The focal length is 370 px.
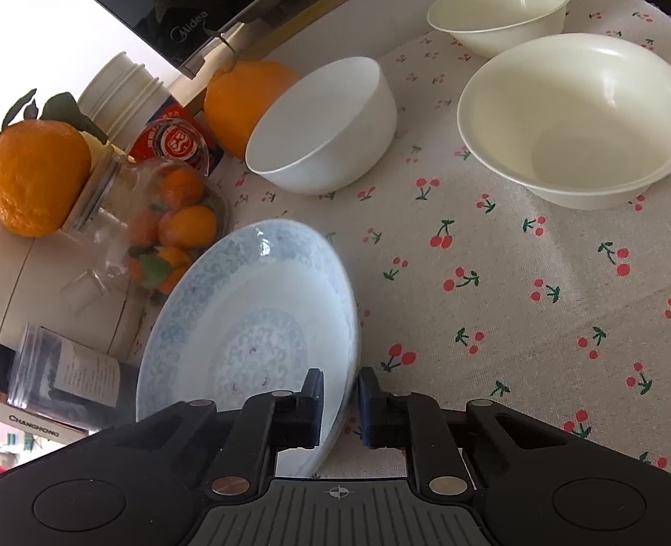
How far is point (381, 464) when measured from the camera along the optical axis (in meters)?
0.146

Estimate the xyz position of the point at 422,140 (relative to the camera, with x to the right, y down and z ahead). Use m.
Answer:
(0.056, -0.087, 0.227)

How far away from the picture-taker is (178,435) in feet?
0.231

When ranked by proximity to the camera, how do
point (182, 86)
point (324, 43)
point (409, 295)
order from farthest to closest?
1. point (182, 86)
2. point (324, 43)
3. point (409, 295)

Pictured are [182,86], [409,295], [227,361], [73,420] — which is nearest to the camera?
[409,295]

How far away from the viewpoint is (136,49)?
28.4 cm

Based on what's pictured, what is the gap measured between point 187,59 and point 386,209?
23.1cm

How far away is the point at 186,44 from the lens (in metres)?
0.263

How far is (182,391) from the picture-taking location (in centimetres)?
20.5

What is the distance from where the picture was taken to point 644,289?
0.364 ft

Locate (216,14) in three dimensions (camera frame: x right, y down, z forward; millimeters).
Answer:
(-101, -219, 247)

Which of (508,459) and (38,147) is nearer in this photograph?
(508,459)

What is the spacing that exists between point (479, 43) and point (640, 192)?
152 mm

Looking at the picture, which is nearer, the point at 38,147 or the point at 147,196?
the point at 38,147

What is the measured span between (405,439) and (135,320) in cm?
33.7

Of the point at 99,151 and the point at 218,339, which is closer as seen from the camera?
the point at 218,339

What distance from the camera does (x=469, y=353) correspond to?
0.486 ft

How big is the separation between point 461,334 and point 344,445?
74 millimetres

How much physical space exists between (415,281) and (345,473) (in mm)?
99

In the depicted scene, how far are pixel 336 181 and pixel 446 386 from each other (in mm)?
140

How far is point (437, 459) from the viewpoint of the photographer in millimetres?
63

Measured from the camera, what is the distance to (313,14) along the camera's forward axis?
295mm

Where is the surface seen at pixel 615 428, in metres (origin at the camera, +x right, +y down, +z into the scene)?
(0.101, 0.055, 0.097)
